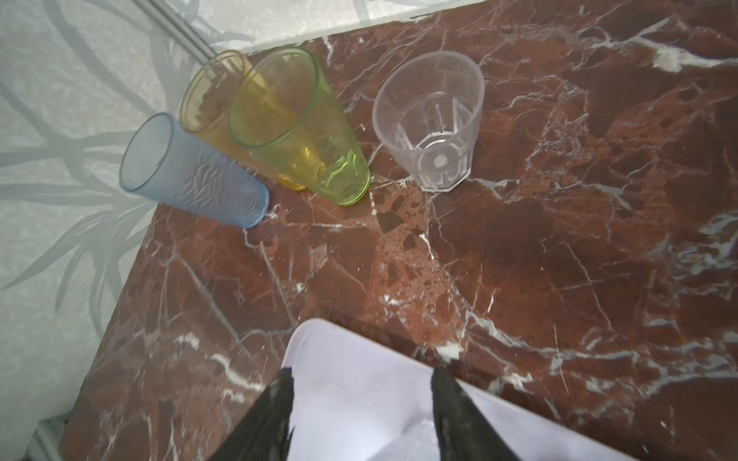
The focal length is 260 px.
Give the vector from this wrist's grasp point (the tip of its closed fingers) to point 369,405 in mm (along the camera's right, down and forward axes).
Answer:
(11, 98, 144)

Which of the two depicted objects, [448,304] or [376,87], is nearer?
[448,304]

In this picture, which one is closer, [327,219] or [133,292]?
[327,219]

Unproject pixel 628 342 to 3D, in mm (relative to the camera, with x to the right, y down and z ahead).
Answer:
(189, 72, 182)

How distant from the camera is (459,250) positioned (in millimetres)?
245

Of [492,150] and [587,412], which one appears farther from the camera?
[492,150]

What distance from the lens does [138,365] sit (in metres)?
0.391

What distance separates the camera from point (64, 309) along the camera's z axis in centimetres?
46.5

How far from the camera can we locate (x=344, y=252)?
0.296 meters

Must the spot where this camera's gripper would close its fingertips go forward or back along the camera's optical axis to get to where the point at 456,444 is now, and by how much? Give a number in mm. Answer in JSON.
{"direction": "back", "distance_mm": 22}

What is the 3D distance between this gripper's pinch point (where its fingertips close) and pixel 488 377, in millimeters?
167

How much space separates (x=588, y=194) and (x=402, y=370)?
0.211 m

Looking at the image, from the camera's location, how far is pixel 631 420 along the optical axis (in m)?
0.171

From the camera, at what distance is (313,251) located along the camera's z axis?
0.315 metres

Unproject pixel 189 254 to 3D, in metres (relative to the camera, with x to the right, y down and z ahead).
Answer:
(-0.268, 0.032, 0.412)

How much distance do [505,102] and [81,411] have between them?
2.415 feet

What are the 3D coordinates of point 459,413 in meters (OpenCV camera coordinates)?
(0.027, 0.046, 0.071)

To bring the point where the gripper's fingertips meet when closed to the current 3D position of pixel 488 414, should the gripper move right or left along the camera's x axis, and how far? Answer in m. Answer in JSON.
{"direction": "right", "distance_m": 0.101}

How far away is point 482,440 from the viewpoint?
6.2 centimetres

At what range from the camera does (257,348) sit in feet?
1.017

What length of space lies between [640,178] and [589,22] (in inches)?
6.21

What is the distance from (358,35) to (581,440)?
480mm

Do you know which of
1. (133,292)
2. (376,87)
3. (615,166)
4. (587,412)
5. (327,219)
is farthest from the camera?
(133,292)

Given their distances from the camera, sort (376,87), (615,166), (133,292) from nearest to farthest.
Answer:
(615,166), (376,87), (133,292)

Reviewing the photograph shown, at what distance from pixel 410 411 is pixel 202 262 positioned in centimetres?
34.3

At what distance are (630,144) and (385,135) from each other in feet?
0.657

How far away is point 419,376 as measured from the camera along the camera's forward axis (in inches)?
8.94
